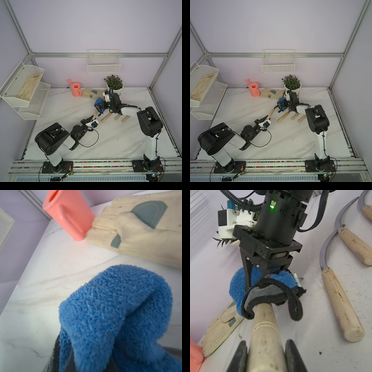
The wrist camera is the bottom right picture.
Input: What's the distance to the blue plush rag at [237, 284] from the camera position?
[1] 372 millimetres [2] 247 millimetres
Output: 2
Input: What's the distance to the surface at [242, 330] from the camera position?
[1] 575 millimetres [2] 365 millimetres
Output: 2
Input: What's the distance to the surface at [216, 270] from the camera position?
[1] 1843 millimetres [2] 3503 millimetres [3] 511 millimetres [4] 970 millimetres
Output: 3
